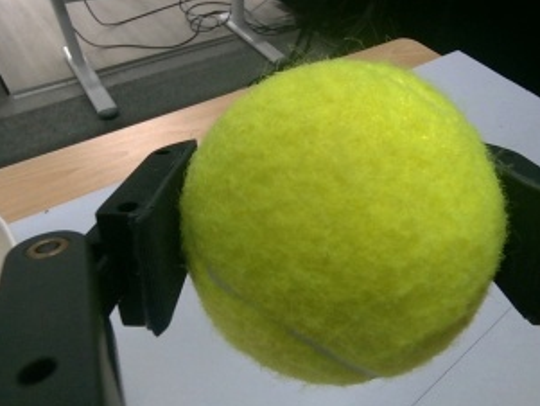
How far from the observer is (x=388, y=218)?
1.95 inches

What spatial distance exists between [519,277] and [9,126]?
1.744m

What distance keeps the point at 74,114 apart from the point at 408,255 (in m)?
1.720

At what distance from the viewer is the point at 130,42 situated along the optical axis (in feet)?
6.397

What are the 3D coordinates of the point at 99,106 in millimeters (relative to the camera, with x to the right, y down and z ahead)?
(-636, -361, 1519)

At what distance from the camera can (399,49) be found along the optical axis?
632mm

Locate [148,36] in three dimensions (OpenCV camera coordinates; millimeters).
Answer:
(-605, -831, 1998)

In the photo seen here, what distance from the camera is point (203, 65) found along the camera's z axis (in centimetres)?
184.4

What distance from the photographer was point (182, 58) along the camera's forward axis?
1.881 meters

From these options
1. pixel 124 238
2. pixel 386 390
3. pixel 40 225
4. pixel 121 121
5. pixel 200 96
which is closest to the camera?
pixel 124 238

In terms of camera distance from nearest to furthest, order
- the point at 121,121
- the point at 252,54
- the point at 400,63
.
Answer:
1. the point at 400,63
2. the point at 121,121
3. the point at 252,54

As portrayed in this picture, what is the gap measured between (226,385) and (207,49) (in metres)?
1.924

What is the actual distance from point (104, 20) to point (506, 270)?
2387mm

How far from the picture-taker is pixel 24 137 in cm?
145.2

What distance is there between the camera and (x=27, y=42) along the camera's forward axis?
188.3cm

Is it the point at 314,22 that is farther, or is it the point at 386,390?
the point at 314,22

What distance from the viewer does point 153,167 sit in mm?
95

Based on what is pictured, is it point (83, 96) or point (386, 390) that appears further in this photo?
point (83, 96)

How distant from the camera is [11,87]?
1.646 metres

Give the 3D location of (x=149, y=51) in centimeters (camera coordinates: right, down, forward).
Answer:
(-56.6, -72.2, 190.2)

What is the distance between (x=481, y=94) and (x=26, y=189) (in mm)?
560

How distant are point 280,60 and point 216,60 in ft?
1.011

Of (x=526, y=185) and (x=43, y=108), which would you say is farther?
(x=43, y=108)
